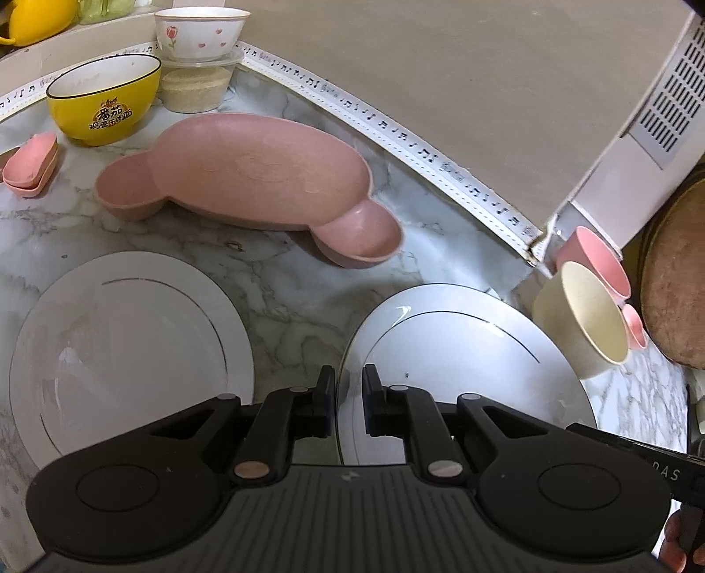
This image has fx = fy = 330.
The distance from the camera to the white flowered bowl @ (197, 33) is 23.0 cm.
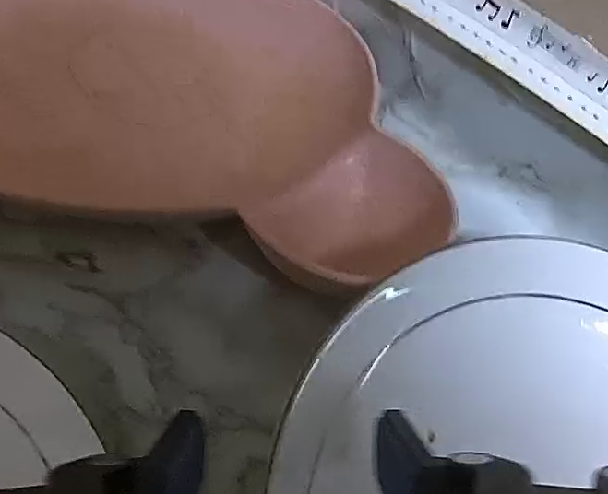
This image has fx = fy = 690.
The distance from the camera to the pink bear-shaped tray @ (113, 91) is 27.2 cm.
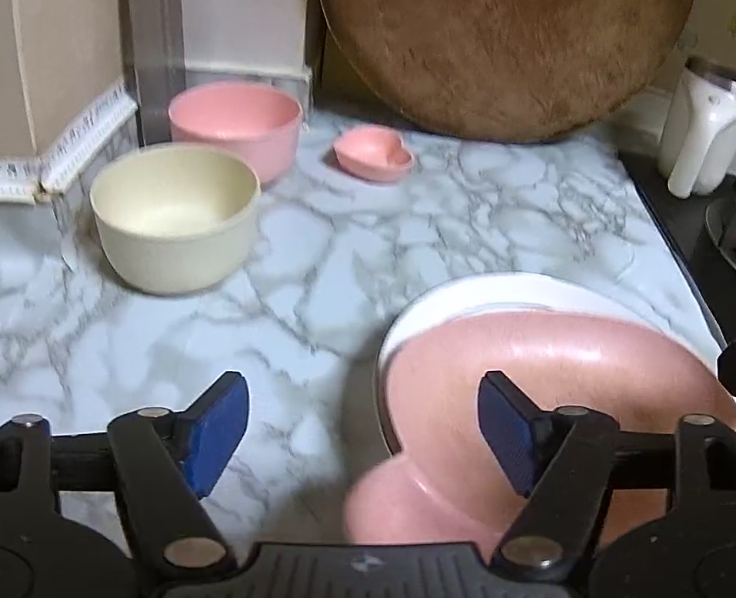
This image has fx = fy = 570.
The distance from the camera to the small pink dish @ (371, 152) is 52.2 cm.
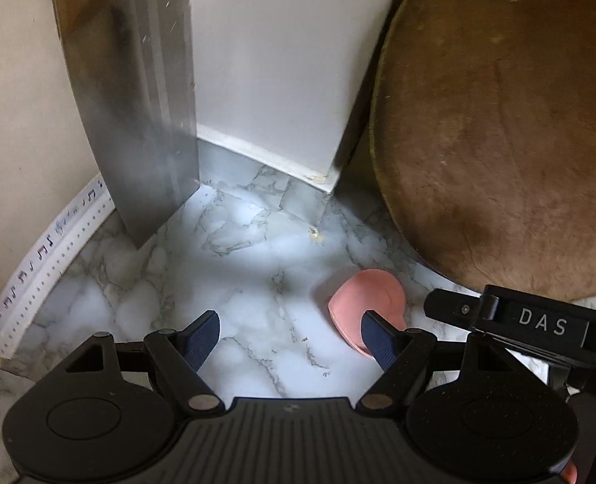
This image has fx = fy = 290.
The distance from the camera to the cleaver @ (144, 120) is 17.1 cm.
